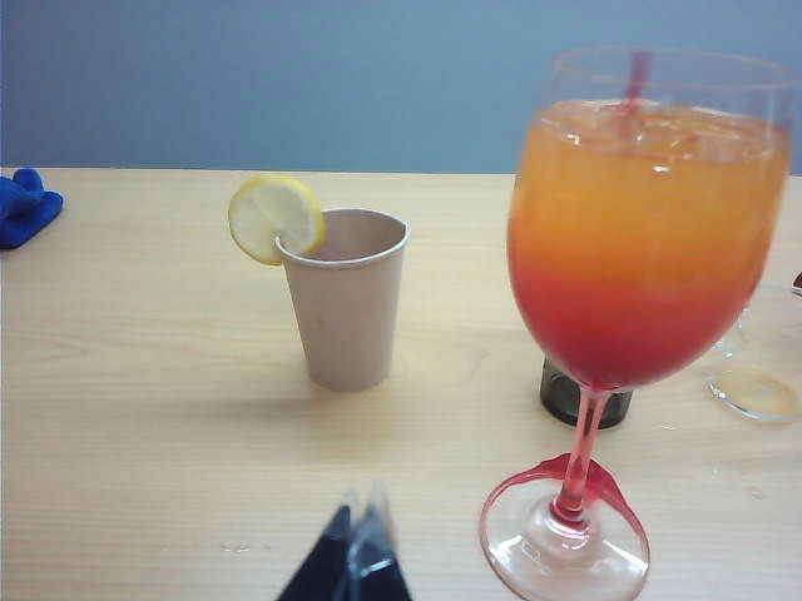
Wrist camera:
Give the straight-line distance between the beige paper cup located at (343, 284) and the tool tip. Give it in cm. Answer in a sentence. The Euclidean distance from the gripper fingertips to the beige paper cup located at (343, 284) is 21.1 centimetres.
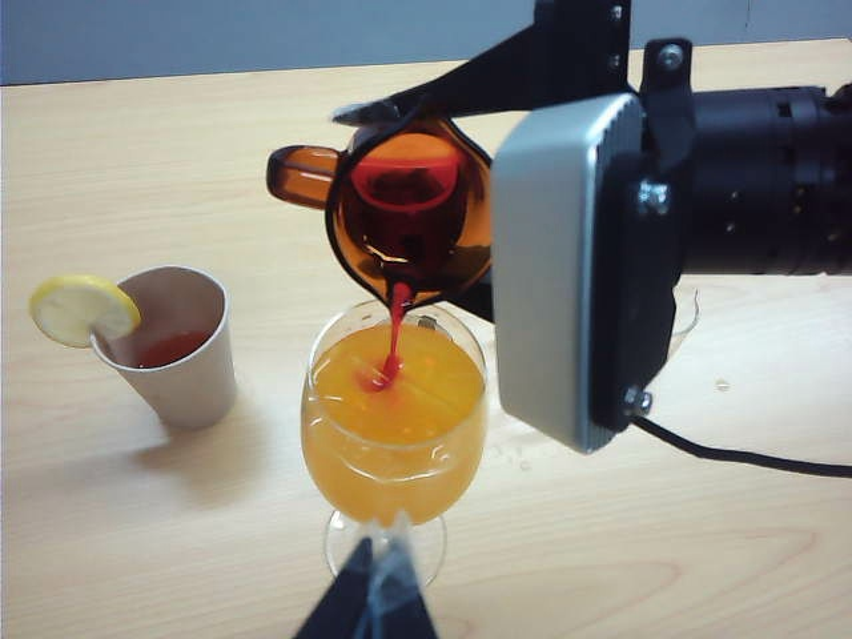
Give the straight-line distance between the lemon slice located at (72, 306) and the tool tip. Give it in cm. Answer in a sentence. The Euclidean distance from the gripper fingertips to the lemon slice located at (72, 306) is 30.6 centimetres.
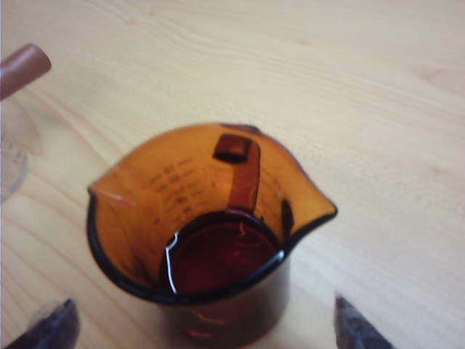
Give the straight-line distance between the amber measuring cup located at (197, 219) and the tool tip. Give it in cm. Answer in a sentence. The Euclidean distance from the gripper fingertips to the amber measuring cup located at (197, 219) is 4.2 centimetres.
